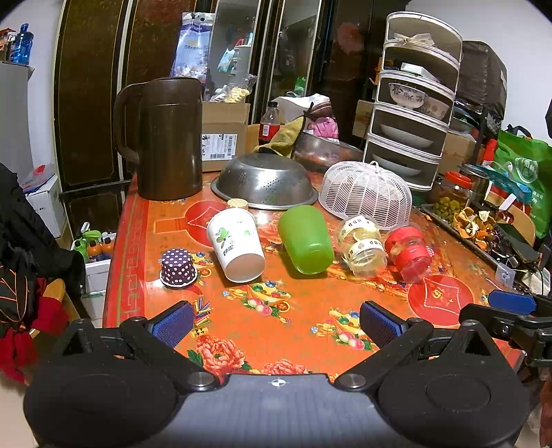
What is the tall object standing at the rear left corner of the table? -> It is a dark brown jug with a handle.
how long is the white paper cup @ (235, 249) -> It measures roughly 9.8 cm.
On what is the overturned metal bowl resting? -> The overturned metal bowl is resting on the orange table.
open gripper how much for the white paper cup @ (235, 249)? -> Looks like 5.8 cm.
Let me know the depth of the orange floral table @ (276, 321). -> The depth is 27.4 cm.
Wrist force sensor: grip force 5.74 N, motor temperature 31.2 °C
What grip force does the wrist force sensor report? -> The wrist force sensor reports a grip force of 5.74 N.
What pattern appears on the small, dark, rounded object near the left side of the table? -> White polka dots
